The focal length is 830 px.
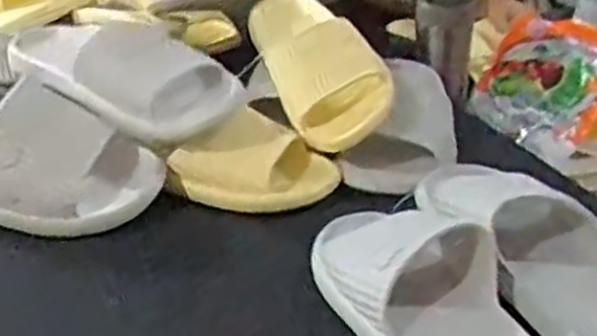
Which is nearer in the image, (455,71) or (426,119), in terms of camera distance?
(426,119)

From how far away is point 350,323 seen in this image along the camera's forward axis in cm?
59.7

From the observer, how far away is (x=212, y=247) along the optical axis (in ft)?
2.371

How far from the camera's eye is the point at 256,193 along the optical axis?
72.2 cm

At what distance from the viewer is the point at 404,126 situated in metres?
0.893

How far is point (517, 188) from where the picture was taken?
0.694m

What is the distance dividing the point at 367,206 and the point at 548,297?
0.640ft

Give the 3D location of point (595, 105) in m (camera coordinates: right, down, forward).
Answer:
(0.325, -0.069, 0.933)

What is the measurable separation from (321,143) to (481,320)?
0.875 feet

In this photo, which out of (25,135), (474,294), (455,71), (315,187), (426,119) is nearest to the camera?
(474,294)

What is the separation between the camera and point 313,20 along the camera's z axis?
2.709 ft

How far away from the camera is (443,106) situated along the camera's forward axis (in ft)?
2.858

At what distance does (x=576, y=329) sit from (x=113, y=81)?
0.437 m

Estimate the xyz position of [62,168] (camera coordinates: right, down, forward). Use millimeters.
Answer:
(-197, 0, 682)

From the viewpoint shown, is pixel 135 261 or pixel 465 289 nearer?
pixel 465 289

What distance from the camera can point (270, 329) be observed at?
2.246 feet

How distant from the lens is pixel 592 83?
0.944 meters

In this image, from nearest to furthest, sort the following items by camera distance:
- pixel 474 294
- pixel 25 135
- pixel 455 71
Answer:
1. pixel 474 294
2. pixel 25 135
3. pixel 455 71

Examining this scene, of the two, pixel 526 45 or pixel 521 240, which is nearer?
pixel 521 240

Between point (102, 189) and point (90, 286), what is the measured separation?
0.295 ft

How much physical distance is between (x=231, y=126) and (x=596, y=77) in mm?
438

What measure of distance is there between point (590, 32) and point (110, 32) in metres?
0.581

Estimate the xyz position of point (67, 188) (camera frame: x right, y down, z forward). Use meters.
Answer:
(-0.192, 0.017, 0.677)
